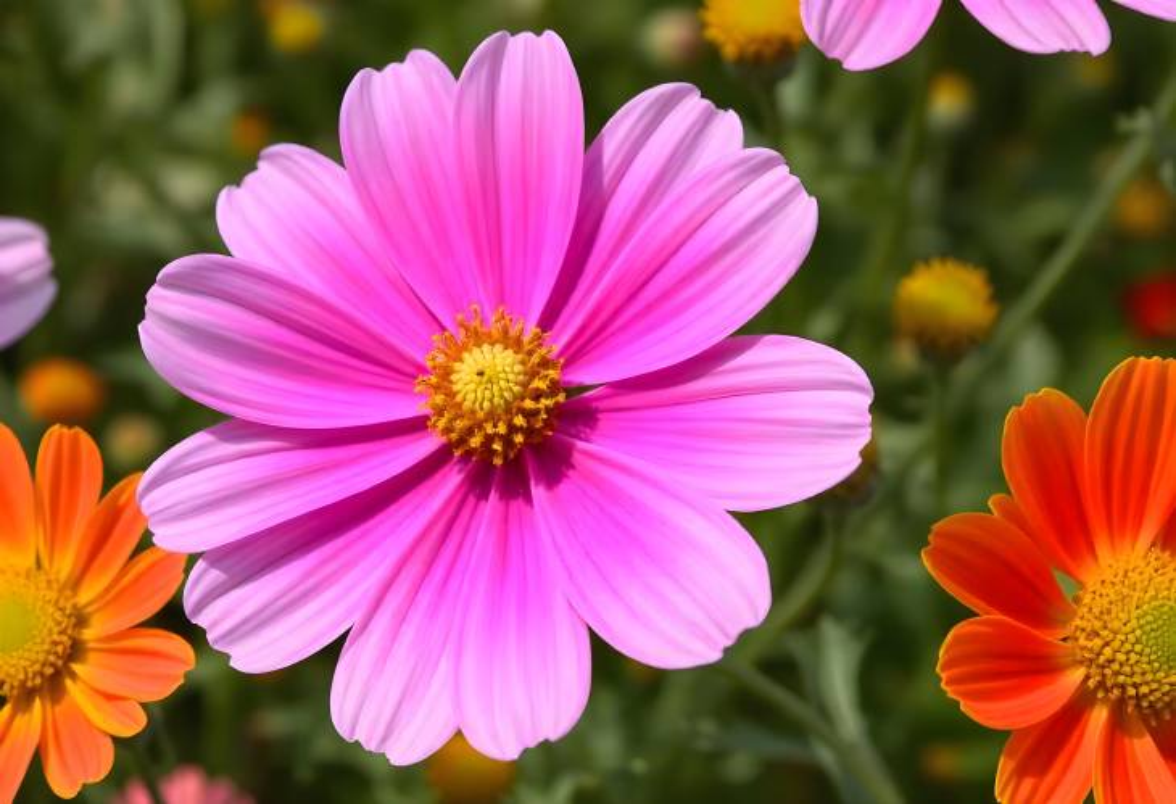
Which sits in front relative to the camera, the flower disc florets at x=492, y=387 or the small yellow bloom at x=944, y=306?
flower disc florets
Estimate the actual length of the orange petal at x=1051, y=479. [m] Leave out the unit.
0.019
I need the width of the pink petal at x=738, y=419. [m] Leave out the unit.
0.018
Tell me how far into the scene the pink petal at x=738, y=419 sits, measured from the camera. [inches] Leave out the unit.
9.5
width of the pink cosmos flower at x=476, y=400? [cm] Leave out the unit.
7.9
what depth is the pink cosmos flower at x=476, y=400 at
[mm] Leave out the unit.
255
